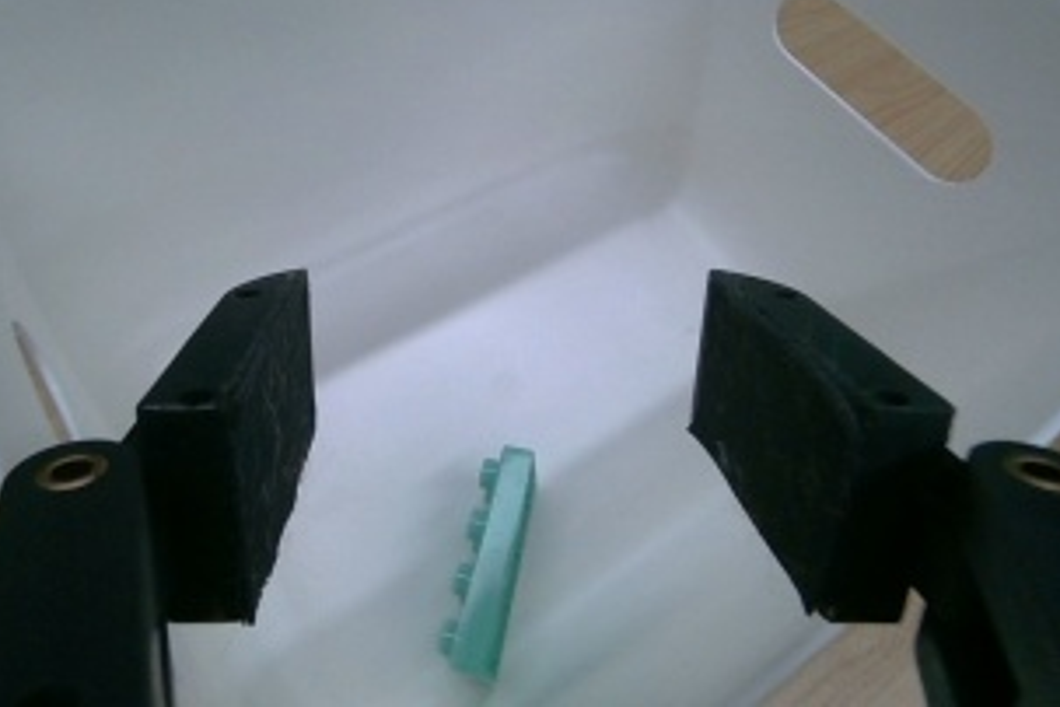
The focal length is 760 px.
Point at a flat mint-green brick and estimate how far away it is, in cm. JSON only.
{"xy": [495, 565], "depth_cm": 22.9}
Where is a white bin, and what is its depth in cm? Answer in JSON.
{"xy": [218, 113], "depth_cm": 21.1}
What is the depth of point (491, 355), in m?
0.282
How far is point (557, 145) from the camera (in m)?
0.325
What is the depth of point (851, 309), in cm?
27.6
